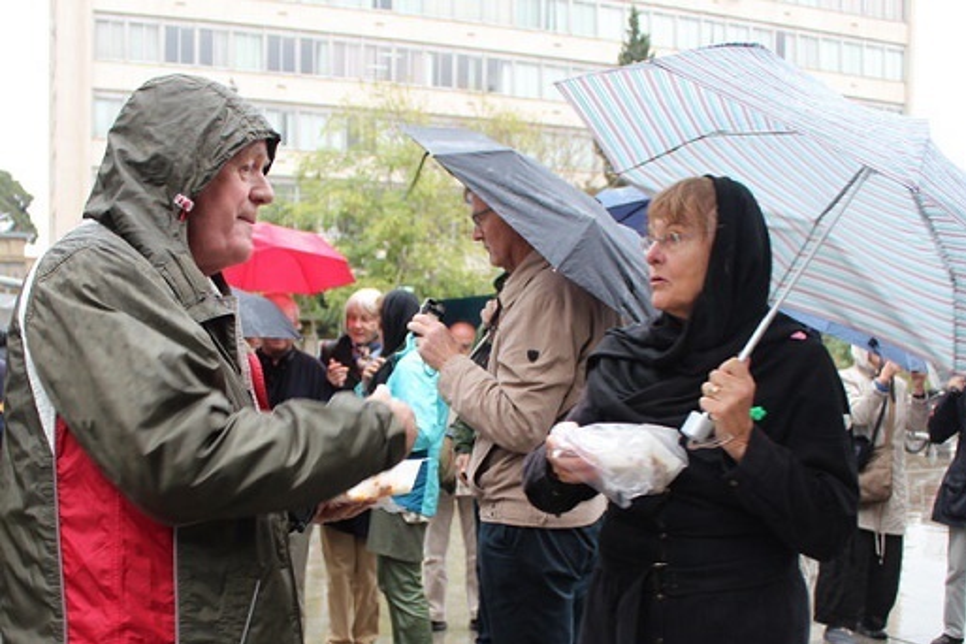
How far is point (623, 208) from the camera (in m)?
4.98
